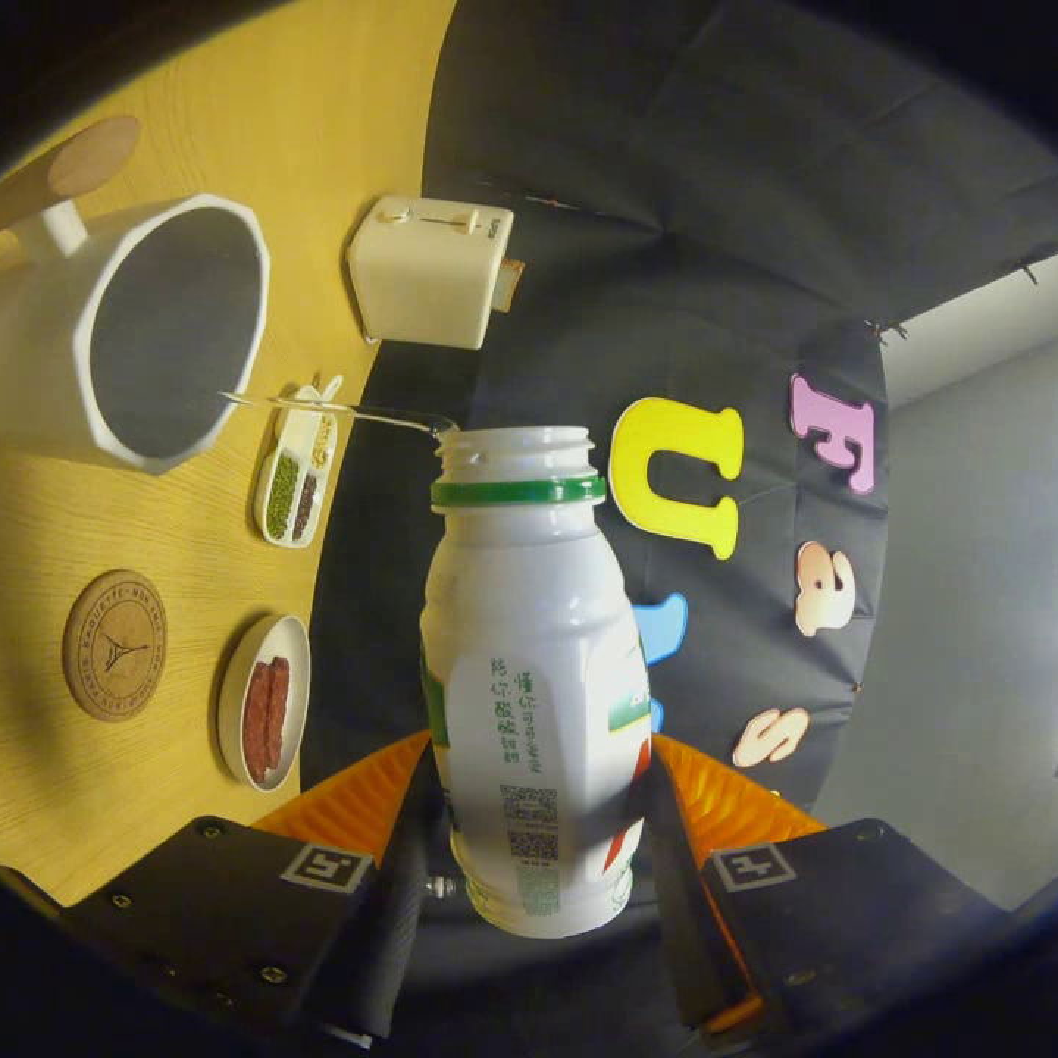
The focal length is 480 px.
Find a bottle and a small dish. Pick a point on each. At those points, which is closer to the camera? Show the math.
Bottle: at (538, 695), depth ≈ 8.6 cm
Small dish: at (276, 637), depth ≈ 43.5 cm
Depths: 8.6 < 43.5
Closer: bottle
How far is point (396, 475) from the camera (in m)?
0.755
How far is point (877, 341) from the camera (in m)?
0.988
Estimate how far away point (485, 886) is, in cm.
10.4
